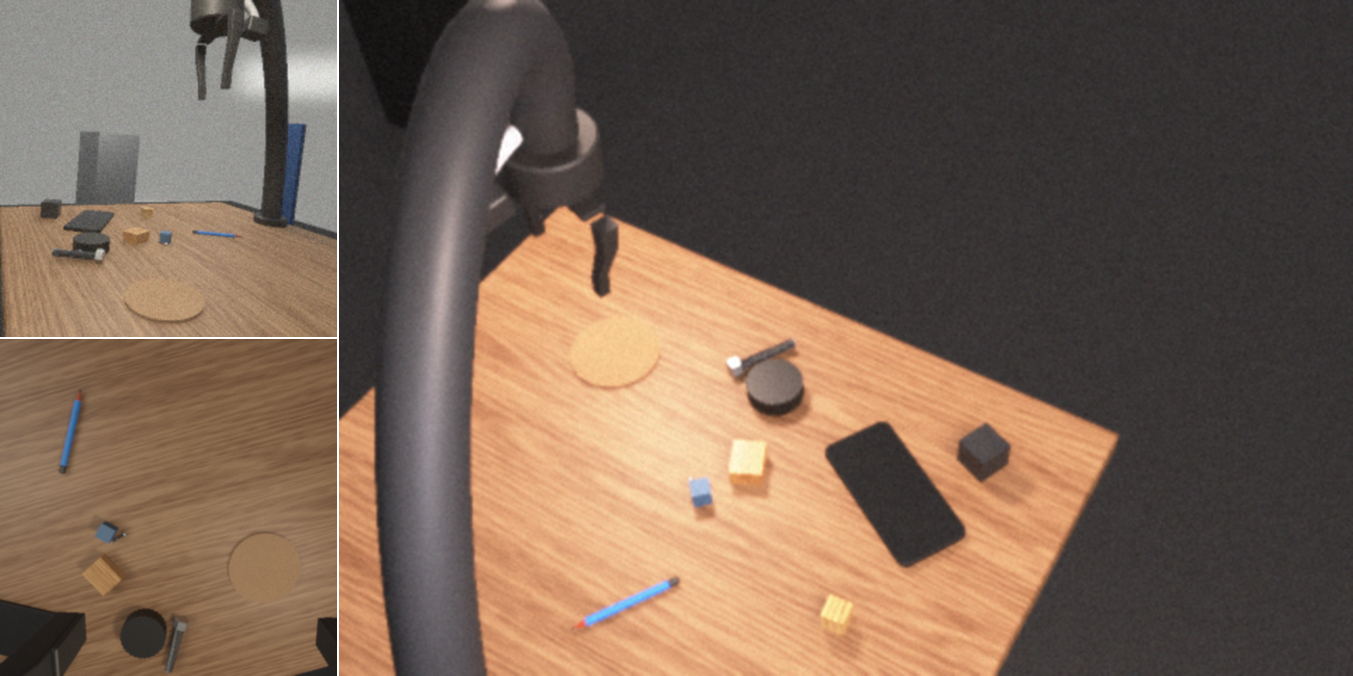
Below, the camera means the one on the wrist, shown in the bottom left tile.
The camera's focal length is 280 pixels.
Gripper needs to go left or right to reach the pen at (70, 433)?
Left
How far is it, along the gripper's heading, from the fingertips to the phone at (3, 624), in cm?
24.6 cm
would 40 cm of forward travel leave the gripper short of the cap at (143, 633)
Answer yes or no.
No
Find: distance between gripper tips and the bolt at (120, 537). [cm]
28.4 cm
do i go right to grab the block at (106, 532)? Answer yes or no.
No
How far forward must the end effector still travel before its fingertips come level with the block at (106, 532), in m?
0.245 m
